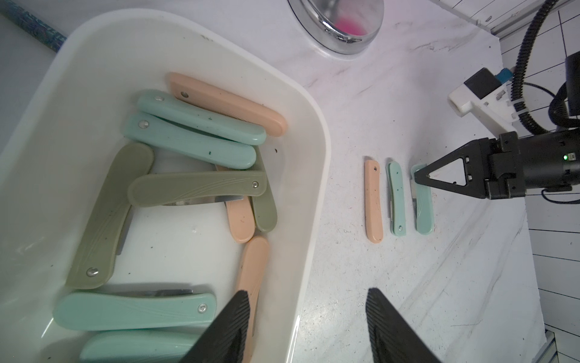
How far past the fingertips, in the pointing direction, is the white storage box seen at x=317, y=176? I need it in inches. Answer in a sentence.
The forward distance from the fingertips along the tool axis to the white storage box seen at x=317, y=176 is 3.4 inches.
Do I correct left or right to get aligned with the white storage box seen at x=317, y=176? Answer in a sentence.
For alignment with the white storage box seen at x=317, y=176, the direction of travel is right.
